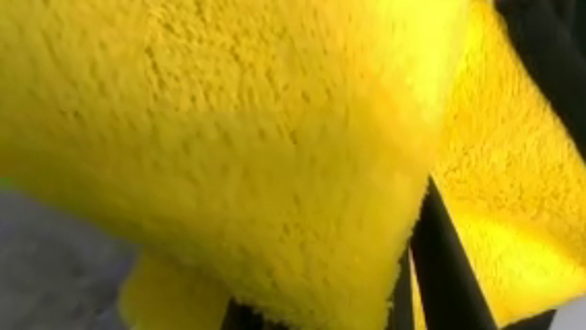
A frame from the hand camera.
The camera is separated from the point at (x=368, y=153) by nine centimetres.
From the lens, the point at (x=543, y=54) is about thirteen centimetres away.
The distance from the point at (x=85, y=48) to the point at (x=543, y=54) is eight centimetres.
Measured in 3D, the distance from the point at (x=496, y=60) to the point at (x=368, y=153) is five centimetres.
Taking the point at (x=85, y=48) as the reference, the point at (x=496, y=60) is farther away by four centimetres.
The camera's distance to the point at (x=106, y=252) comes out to seventeen centimetres.
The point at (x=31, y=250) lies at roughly sixteen centimetres from the camera.
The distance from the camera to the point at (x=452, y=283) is ten centimetres.
